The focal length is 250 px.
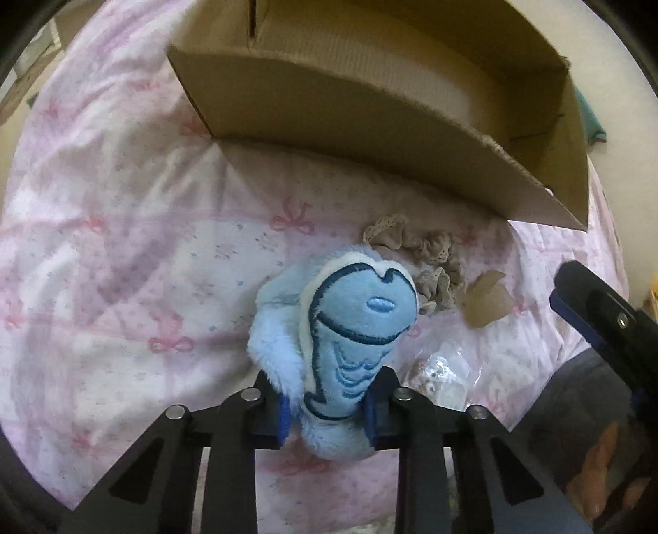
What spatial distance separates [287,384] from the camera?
0.08 m

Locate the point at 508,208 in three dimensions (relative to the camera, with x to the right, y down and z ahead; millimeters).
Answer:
(148, -58, 161)

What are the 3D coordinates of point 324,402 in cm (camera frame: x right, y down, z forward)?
(-0.1, 4.2, 7.9)

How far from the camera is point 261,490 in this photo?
9.0 centimetres

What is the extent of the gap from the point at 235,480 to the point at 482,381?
0.17m

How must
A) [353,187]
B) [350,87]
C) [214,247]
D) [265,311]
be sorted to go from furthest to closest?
[353,187]
[214,247]
[265,311]
[350,87]

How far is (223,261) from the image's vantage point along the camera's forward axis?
118 millimetres

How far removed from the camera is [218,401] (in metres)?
0.11

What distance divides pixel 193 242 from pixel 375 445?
11.9 cm

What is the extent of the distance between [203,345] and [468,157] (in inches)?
6.20

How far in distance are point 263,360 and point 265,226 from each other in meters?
0.07

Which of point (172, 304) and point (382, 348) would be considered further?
point (172, 304)

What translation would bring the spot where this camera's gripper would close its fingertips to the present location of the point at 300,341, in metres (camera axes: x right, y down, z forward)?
(-0.009, -0.014, -0.047)

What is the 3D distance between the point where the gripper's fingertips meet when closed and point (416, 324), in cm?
5.8

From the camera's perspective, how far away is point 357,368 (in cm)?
7.6

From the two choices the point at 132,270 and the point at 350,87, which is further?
the point at 132,270

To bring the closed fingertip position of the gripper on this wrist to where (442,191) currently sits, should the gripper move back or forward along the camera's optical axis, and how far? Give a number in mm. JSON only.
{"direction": "forward", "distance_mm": 41}

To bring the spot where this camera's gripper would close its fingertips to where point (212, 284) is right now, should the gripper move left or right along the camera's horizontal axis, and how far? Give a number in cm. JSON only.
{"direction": "left", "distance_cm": 5.5}

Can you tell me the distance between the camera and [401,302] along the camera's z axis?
0.08m

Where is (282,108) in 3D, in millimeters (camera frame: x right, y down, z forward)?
(-19, -75, 91)

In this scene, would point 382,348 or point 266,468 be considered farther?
point 266,468

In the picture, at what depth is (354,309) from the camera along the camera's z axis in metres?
0.07

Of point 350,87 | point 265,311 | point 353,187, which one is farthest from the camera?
point 353,187

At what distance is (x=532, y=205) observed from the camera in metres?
0.13

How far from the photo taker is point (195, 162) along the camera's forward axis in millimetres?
120

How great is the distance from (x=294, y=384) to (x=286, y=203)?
9.5cm
